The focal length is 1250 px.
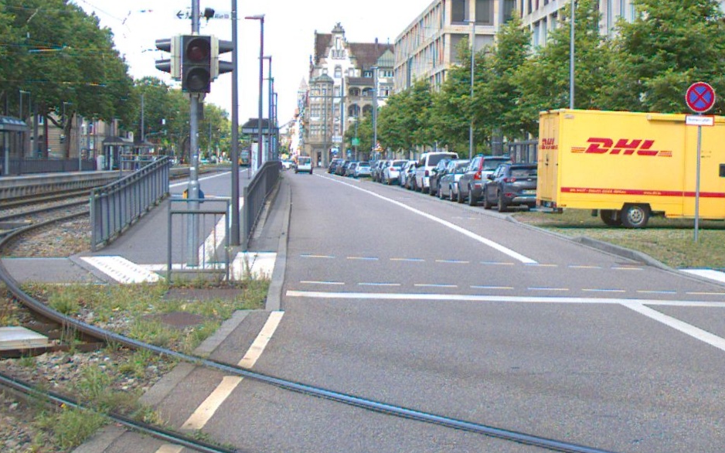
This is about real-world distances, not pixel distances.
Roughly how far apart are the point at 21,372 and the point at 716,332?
5.56 m

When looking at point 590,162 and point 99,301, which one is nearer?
point 99,301

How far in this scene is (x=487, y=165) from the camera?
44.1 m

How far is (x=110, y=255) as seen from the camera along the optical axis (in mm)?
17129

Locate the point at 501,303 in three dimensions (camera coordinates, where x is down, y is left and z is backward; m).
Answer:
(0.71, -1.34, -12.03)

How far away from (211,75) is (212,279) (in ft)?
12.3

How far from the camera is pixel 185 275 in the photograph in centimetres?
1492

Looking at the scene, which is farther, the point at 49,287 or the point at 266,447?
the point at 49,287

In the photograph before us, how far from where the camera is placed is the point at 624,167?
30.6 meters

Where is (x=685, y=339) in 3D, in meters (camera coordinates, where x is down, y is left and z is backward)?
(0.87, -2.60, -9.92)

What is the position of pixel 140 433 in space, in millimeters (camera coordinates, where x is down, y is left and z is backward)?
(1011, 1139, -6536)

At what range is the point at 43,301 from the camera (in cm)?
1306

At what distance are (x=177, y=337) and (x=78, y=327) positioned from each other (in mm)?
1530

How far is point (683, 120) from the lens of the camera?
30.7 m

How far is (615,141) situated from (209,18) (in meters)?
13.6

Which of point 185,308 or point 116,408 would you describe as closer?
point 116,408

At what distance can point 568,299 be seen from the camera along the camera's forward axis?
12.5 m

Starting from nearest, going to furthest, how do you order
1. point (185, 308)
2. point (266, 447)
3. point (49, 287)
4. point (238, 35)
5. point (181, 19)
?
1. point (266, 447)
2. point (185, 308)
3. point (49, 287)
4. point (181, 19)
5. point (238, 35)

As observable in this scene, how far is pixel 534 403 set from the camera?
7.33 m

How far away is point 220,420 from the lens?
689 cm

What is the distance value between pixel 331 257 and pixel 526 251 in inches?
152

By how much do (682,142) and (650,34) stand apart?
6.41 metres

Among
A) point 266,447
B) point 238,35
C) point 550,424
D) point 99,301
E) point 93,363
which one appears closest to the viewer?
point 266,447
